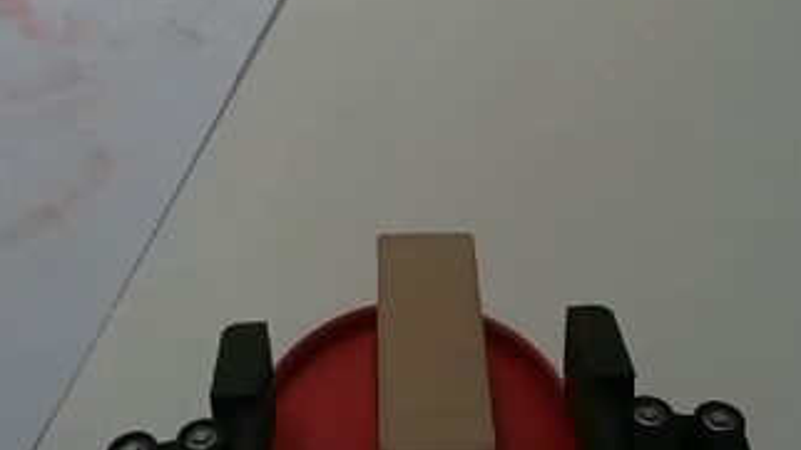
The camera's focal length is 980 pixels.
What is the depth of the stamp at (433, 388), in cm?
15.3
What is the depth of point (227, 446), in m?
0.15
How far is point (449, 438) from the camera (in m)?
0.15
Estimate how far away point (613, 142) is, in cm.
26.0
